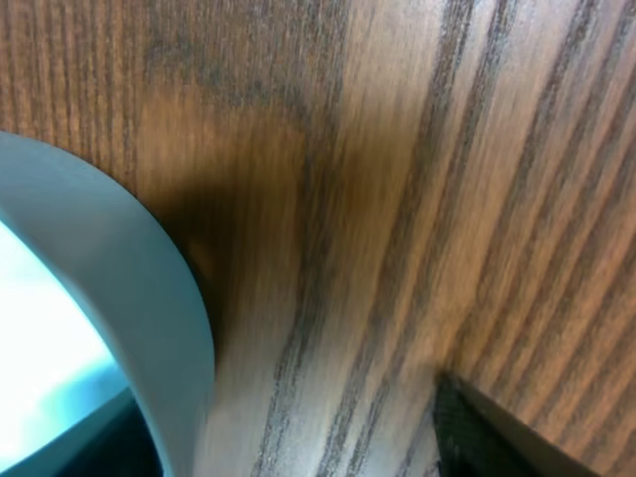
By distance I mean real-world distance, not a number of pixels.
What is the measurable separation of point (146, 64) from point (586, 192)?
9.5 centimetres

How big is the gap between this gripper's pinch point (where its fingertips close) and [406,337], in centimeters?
2.7

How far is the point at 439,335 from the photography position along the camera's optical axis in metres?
0.099

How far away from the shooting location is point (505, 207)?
3.54 inches

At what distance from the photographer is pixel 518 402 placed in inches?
4.01

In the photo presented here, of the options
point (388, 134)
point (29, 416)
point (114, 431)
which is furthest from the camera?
point (29, 416)

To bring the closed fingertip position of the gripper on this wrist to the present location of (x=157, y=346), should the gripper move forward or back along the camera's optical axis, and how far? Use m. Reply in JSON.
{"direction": "back", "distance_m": 0.025}

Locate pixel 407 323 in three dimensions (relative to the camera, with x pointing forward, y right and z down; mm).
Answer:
(100, 20, 20)

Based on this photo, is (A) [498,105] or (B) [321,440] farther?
(B) [321,440]

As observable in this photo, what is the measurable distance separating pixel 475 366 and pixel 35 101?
0.117 m

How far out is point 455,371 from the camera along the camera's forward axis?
0.101m

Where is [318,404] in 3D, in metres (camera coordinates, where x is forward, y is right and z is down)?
(0.108, 0.000, 0.042)

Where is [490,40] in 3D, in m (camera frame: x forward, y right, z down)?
(0.082, 0.033, -0.037)

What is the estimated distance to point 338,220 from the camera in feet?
0.310

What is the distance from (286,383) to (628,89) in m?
0.096

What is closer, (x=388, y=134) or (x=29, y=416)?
(x=388, y=134)

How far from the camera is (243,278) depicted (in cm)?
10.1

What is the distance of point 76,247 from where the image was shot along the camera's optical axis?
61mm

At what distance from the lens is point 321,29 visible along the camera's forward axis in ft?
0.277

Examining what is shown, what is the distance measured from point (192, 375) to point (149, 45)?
0.068 m

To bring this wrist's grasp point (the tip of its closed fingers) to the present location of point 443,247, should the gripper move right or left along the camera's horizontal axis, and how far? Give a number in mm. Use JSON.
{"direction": "right", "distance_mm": 31}

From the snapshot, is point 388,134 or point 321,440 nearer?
point 388,134

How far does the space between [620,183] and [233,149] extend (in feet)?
0.259

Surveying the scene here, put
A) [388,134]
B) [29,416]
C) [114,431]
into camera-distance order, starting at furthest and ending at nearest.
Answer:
[29,416], [388,134], [114,431]

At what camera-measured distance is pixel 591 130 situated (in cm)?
8.4

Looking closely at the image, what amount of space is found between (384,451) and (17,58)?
0.417ft

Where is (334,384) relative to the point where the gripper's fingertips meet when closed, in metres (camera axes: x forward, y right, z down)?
(0.010, 0.008, 0.002)
